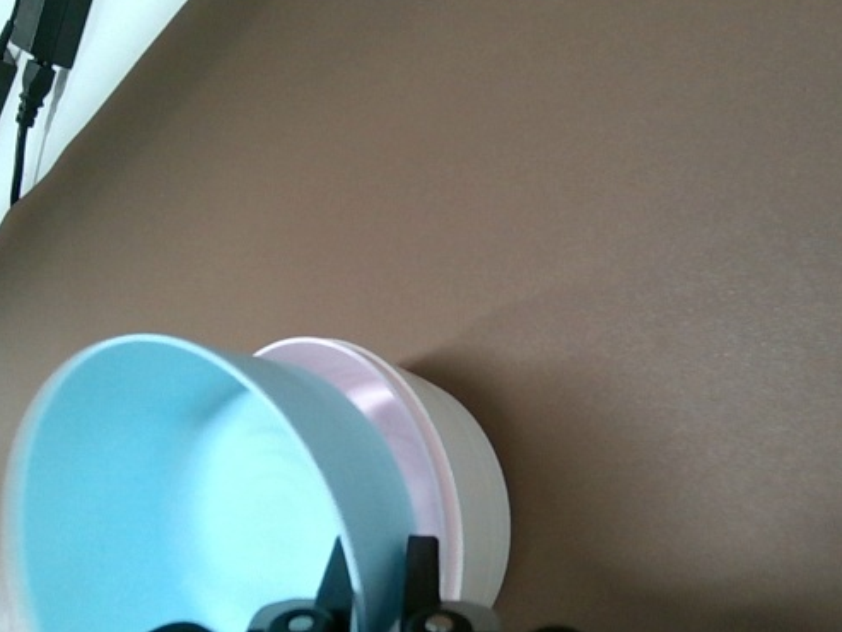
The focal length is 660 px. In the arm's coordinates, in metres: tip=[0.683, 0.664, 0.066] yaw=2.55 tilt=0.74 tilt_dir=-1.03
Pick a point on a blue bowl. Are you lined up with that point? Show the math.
Blue bowl: pixel (190, 479)
Going straight down, the gripper lands at: (498, 551)
Offset right in the image ~ -0.052 m
Offset up in the image ~ 0.024 m
Image right, in the arm's axes = (cos(yaw), sin(yaw)) = (cos(2.55), sin(2.55)) = (-0.830, 0.558)
Image up, in the arm's axes = (-sin(yaw), cos(yaw)) = (-0.558, -0.830)
Move = offset right * image right + offset up * image up = -0.052 * (-0.830, 0.558) + 0.024 * (-0.558, -0.830) = (0.030, -0.049) m
Target = tip + move = (0.683, 0.664) + (0.030, -0.049) = (0.713, 0.615) m
Distance to move = sqrt(0.030**2 + (-0.049)**2) = 0.057 m
Lined up (within 0.02 m)? 0.057 >= 0.02, so no
